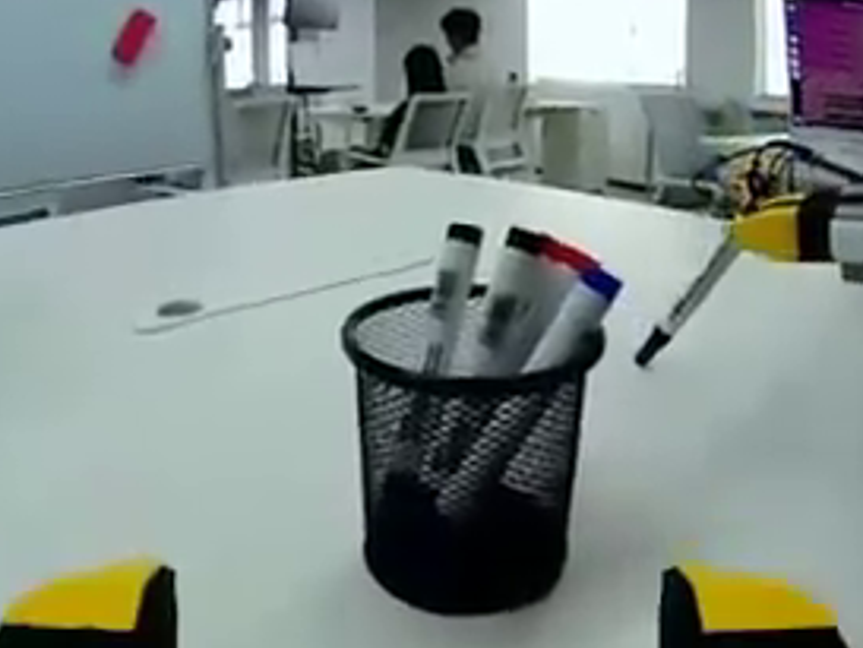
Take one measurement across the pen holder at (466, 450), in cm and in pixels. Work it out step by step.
Actual size ≈ 7.6 cm
Edges: (362, 440), (573, 477)
Size in the image = sqrt((573 - 362)^2 + (477 - 440)^2) = 214 px
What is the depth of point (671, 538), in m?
0.260
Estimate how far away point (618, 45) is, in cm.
536.9
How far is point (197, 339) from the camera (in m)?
0.496
